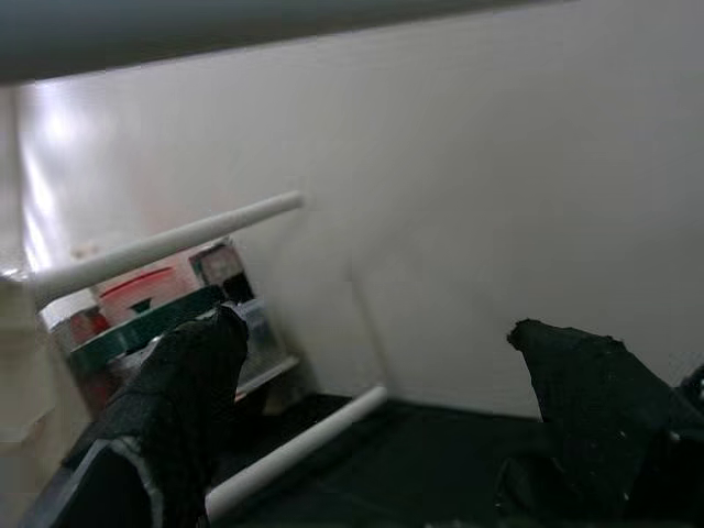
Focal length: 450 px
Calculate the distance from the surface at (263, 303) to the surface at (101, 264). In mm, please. 426 millimeters.
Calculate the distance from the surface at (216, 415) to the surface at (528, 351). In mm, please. 68 millimeters.
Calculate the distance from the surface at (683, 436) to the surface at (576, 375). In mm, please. 21 millimeters.
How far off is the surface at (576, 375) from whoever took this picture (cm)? 8.2 centimeters.
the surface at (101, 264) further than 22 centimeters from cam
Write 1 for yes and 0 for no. 1
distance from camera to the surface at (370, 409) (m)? 0.783 meters.
